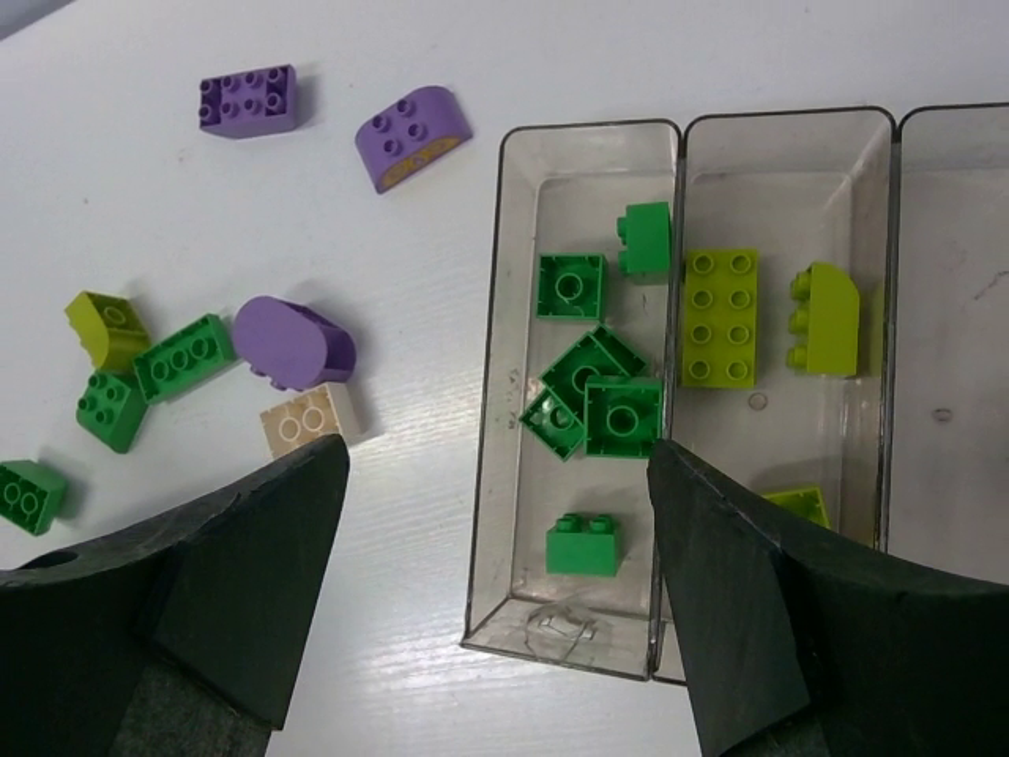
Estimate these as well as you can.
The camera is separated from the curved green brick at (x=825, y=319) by 26 cm.
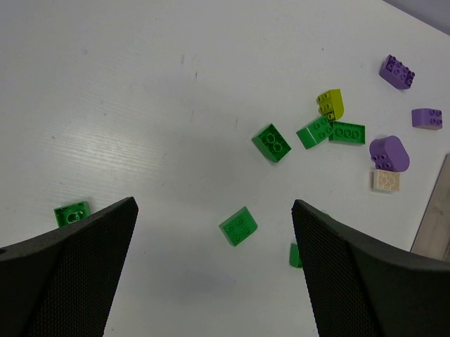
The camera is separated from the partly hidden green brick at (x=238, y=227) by 36 cm.
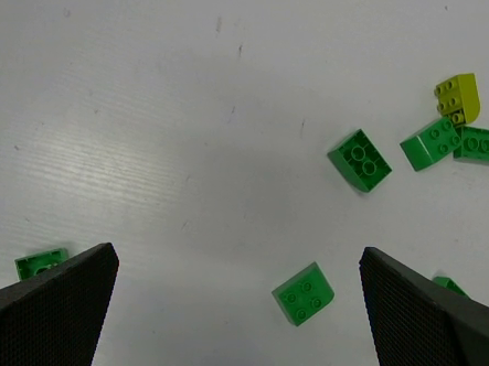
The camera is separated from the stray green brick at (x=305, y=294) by 35 cm.
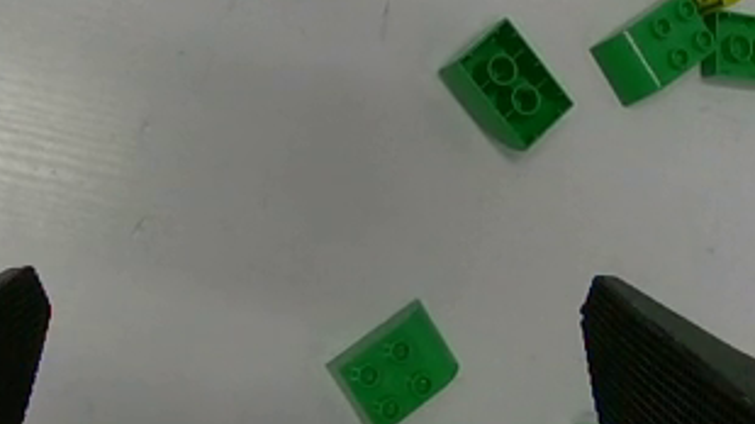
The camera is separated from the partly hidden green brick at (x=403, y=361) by 37 cm.
